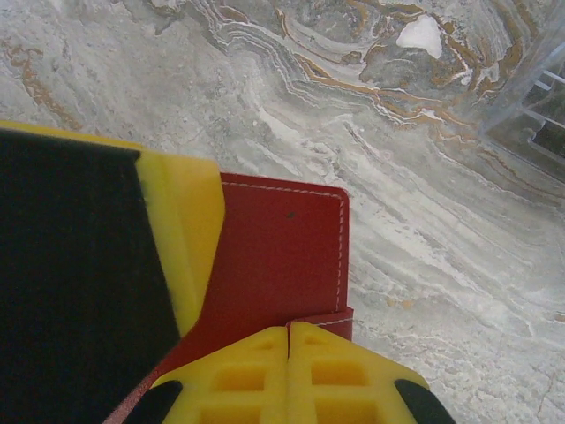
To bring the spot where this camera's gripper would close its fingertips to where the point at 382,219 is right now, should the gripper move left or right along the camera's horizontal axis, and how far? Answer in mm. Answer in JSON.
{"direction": "right", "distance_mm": 47}

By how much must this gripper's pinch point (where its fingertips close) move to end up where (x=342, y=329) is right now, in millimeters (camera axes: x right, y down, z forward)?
(17, 2, 15)

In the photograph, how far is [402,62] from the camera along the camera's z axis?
164 millimetres

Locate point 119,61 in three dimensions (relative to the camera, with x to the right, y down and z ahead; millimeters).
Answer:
(-89, -82, 186)

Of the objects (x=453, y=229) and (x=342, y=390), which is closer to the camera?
(x=342, y=390)

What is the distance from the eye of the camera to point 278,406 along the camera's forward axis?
5.6 centimetres

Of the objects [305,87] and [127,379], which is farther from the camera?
[305,87]

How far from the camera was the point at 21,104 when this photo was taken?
0.196 meters

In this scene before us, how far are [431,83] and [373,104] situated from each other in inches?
1.10

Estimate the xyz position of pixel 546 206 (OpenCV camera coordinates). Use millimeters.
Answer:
(120, -3, 155)

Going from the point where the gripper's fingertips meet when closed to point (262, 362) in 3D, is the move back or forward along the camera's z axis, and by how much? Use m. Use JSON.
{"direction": "back", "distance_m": 0.022}

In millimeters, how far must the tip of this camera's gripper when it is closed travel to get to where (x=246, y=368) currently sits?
23

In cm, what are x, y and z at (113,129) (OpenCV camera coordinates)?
(-9.3, -4.5, 18.7)

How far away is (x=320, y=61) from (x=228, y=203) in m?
0.107

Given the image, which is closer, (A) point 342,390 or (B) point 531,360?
(A) point 342,390

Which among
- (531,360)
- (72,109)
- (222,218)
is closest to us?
(222,218)

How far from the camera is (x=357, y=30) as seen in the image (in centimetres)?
16.7

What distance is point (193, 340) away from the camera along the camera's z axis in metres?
0.095

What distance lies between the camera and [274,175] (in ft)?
0.571

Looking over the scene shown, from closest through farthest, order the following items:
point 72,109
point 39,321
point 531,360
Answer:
point 39,321, point 531,360, point 72,109

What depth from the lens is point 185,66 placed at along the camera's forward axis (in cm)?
18.0

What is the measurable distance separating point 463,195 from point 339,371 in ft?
0.398

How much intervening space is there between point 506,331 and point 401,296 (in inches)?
1.95

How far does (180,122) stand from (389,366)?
157 millimetres

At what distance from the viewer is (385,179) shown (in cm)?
16.6

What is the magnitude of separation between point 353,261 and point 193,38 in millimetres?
142

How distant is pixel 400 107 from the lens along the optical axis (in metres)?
0.164
